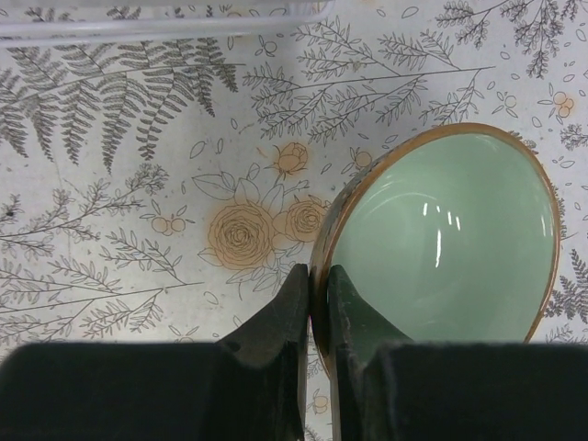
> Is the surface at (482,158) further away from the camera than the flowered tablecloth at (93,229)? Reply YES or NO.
NO
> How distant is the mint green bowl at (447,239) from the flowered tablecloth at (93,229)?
19.6cm
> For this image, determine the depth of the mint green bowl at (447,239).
18.0cm
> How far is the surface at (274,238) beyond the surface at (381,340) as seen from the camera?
17.1cm
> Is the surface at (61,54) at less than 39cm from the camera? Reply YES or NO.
YES
